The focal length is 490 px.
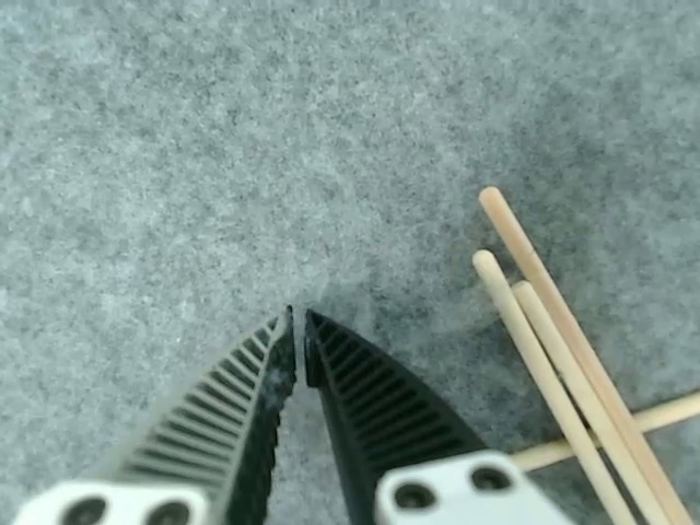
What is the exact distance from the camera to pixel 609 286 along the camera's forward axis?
141mm

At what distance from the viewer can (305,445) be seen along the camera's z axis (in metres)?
0.137

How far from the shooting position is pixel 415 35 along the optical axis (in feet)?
0.427

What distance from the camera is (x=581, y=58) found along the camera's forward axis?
135 mm

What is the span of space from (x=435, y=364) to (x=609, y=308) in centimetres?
5.2

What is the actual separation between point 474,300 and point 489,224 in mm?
21

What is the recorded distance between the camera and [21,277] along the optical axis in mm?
127

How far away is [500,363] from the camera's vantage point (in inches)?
5.51

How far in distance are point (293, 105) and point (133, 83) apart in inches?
1.59

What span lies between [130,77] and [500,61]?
9.6 centimetres

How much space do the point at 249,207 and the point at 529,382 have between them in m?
0.092

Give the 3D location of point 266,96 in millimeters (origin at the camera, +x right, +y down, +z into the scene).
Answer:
(-22, -43, 129)

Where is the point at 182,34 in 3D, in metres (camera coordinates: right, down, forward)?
(-0.042, -0.058, 0.126)

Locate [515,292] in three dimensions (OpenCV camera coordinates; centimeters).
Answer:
(4.4, 0.8, 13.0)

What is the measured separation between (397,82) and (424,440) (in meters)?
0.091

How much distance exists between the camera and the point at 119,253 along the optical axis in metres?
0.129

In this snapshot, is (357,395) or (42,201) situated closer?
(357,395)

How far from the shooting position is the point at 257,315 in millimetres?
133

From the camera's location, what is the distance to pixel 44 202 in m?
0.126

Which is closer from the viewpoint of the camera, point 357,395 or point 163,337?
point 357,395

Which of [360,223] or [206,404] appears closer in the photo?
[206,404]
